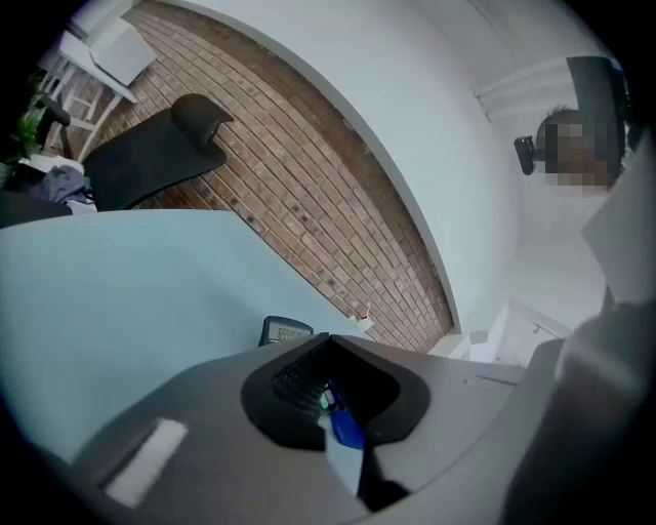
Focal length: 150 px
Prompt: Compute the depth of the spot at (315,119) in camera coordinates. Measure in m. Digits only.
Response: 0.584

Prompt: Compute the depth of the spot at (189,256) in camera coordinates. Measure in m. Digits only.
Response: 0.216

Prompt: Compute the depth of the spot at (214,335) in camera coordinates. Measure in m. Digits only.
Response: 0.163

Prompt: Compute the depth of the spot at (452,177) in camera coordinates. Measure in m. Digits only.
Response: 0.687

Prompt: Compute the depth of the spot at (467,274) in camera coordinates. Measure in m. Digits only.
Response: 0.945

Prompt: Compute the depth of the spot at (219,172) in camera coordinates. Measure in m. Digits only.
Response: 0.549

